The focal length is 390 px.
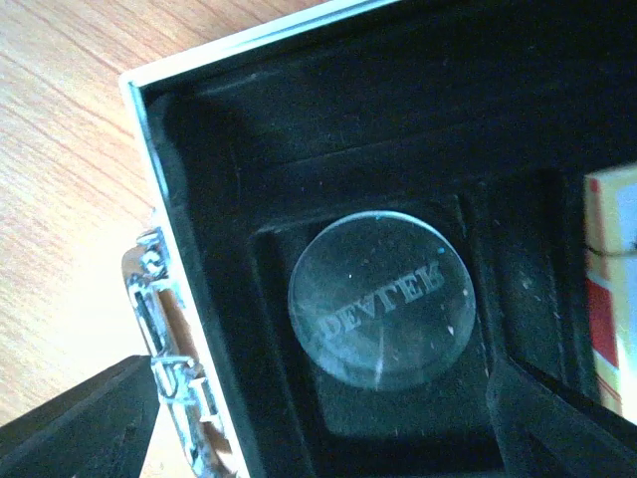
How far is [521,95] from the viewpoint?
0.109m

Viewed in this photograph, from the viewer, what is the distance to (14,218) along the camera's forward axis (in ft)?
0.543

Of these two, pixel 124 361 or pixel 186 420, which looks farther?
pixel 186 420

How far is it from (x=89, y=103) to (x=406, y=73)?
0.120 m

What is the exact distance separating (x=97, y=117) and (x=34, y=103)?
28 millimetres

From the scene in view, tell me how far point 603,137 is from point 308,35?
0.084 metres

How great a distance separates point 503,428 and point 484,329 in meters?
0.045

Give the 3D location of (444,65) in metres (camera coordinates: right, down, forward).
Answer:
(0.035, -0.049, 0.109)

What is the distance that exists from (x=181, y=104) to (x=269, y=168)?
3.2cm

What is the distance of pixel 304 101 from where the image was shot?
0.112 m

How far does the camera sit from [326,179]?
0.399 ft

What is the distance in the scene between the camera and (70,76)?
147 millimetres

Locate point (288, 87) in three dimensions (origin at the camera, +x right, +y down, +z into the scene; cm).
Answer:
(-0.9, -4.3, 11.0)

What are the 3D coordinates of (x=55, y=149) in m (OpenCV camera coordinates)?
(-0.106, -0.036, 0.155)

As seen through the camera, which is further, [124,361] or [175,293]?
[175,293]

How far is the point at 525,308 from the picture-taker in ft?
0.412

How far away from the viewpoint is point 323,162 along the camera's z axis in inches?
4.73

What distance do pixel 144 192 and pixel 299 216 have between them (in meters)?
0.069

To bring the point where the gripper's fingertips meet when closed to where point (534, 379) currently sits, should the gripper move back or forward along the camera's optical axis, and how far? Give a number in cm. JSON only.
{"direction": "back", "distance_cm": 1.9}

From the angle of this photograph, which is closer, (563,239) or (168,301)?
(563,239)

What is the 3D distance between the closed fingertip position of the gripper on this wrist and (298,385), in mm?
52

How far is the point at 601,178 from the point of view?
101 mm

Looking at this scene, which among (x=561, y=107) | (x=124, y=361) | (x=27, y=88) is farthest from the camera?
(x=27, y=88)

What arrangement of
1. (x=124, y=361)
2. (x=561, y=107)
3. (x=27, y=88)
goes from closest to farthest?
(x=124, y=361)
(x=561, y=107)
(x=27, y=88)

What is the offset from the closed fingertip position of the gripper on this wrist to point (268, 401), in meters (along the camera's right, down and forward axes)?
(-0.018, 0.021, 0.035)

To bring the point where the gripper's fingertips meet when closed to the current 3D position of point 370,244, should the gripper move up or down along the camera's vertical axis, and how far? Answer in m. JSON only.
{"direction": "up", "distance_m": 0.032}

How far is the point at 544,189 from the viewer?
0.113 m
